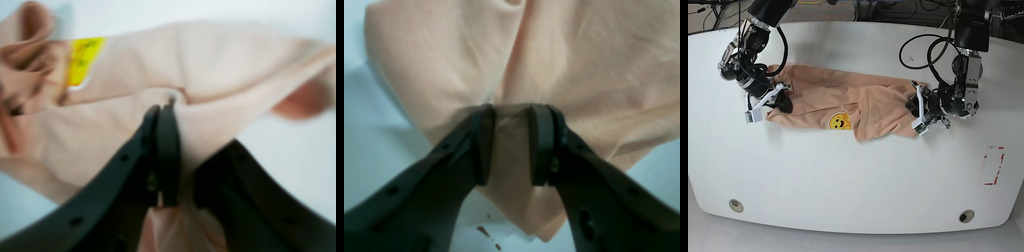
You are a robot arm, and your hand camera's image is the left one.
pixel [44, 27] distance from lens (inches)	12
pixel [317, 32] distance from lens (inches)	6
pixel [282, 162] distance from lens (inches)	6
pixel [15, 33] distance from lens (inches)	12
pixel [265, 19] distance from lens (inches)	7
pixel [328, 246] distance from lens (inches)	2
